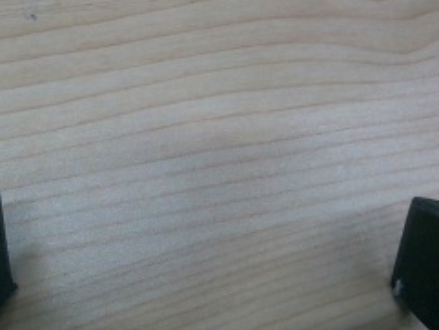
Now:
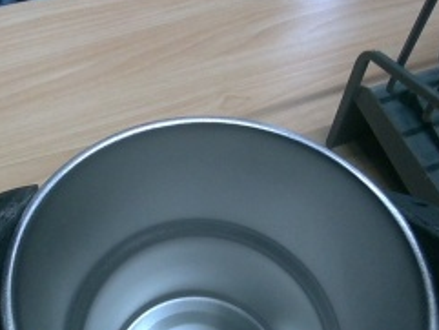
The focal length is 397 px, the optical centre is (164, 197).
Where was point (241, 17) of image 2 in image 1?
out of view
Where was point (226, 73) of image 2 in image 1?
out of view
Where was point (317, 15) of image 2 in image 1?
out of view
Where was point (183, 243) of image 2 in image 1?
out of view
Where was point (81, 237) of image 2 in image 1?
out of view
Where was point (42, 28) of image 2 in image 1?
out of view
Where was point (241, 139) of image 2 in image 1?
out of view
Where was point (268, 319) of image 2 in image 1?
out of view
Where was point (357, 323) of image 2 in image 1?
out of view
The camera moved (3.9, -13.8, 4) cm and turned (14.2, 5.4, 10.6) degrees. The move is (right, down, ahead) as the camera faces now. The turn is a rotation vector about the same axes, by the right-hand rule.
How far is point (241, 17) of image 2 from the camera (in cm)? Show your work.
In image 1: out of view, so can't triangulate
Depth ≈ 31.0 cm
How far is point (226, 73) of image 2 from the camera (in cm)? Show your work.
In image 1: out of view, so can't triangulate
Depth ≈ 26.1 cm
